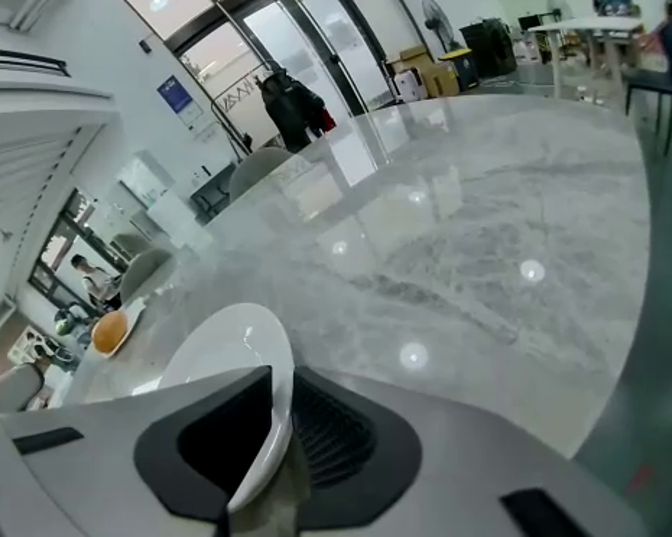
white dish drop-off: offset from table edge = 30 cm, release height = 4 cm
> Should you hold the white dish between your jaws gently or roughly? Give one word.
Gently
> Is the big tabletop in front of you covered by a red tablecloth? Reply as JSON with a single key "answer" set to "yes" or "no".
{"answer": "no"}
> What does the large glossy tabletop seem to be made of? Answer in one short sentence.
It seems to be made of polished grey marble or a similar stone.
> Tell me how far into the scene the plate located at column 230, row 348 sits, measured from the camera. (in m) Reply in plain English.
The plate located at column 230, row 348 lies at roughly 0.14 meters from the camera.
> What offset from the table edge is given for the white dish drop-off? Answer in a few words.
30 cm
